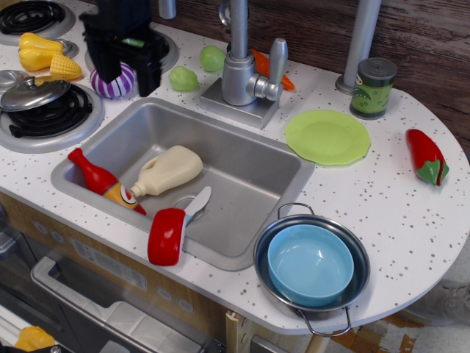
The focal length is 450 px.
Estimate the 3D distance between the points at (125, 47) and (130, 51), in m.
0.007
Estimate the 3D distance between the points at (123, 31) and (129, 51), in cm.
2.5
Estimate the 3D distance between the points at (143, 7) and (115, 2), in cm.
3.7
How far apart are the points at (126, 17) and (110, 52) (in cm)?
6.6
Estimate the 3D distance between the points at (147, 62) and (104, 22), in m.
0.055
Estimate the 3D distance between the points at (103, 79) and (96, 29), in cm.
5.1
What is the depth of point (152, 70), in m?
0.442
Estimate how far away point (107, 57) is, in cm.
47.3
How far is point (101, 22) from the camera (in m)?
0.428
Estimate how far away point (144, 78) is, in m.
0.443
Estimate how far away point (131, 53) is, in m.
0.444
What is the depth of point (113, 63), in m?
0.484
